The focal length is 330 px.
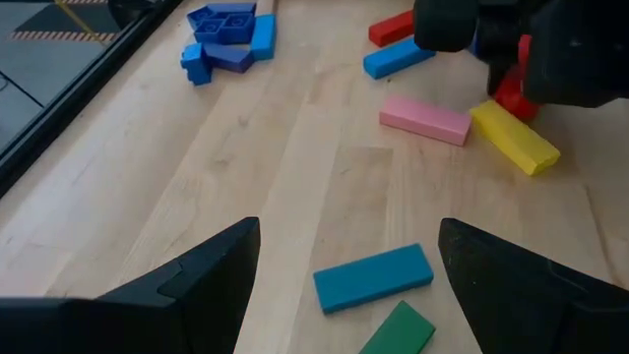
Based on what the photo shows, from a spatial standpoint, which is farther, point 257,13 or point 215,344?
point 257,13

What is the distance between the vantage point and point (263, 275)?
0.23 meters

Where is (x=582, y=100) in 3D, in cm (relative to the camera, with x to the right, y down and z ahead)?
(14.0, -4.0, 16.8)

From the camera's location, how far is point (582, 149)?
25.4 centimetres

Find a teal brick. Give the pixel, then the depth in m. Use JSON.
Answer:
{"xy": [373, 277], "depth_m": 0.203}

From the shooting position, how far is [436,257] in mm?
219

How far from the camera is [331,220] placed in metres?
0.25

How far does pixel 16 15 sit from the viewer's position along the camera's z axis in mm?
2705

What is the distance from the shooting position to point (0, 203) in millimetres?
302

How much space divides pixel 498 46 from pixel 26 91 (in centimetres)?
264.1

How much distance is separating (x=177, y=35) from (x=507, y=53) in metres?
0.40

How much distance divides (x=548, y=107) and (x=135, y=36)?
0.48m

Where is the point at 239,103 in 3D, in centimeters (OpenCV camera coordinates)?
(-7.8, -7.7, 34.5)

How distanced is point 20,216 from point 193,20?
28.8 cm

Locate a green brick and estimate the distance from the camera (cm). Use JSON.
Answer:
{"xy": [395, 333], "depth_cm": 18.3}

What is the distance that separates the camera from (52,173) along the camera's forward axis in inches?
12.52

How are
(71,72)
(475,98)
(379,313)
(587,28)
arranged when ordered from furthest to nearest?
(71,72) > (475,98) > (379,313) > (587,28)

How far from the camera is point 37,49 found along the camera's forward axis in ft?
7.63

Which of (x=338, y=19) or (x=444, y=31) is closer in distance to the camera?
(x=444, y=31)
